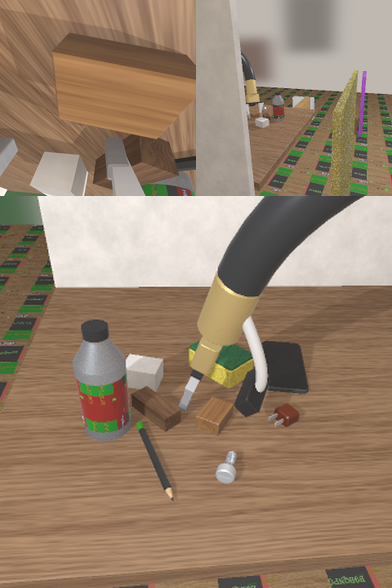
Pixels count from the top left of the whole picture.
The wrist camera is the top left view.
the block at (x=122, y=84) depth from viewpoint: 4 centimetres
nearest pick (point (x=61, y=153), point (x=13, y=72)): Point (x=13, y=72)
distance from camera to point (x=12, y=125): 12 centimetres
